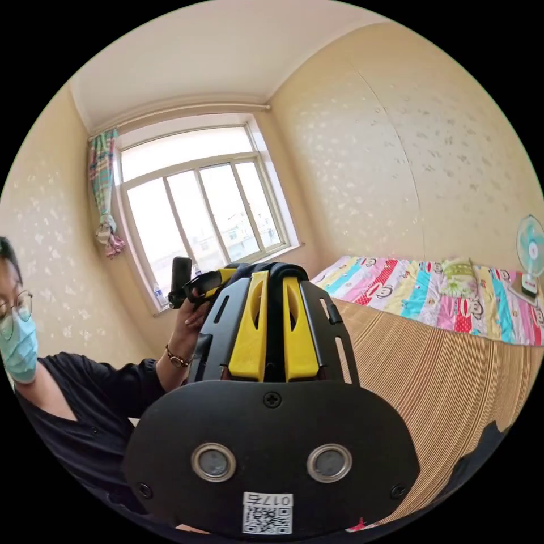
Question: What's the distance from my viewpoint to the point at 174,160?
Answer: 1.34 m.

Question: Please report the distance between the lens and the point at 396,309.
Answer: 0.76 m.

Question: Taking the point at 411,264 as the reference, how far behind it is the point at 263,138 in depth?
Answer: 0.53 m.

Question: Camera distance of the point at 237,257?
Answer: 1.83 m.

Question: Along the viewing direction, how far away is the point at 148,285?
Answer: 1.30 m.

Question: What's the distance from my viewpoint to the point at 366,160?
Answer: 1.06 m.

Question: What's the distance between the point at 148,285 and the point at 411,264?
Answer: 2.50 m.

